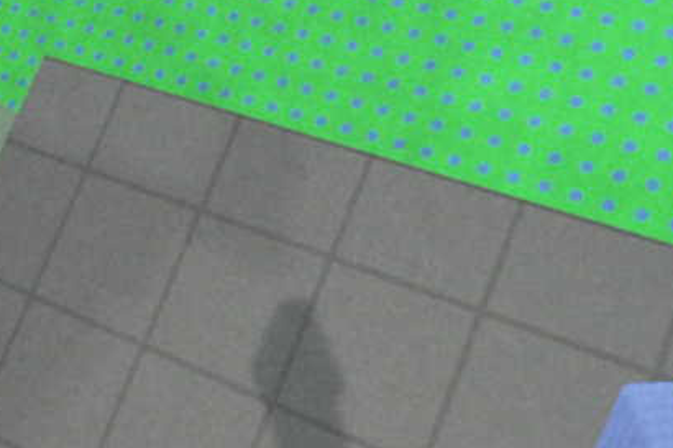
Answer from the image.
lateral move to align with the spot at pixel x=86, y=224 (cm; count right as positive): -5.4
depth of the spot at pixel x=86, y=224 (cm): 27.2
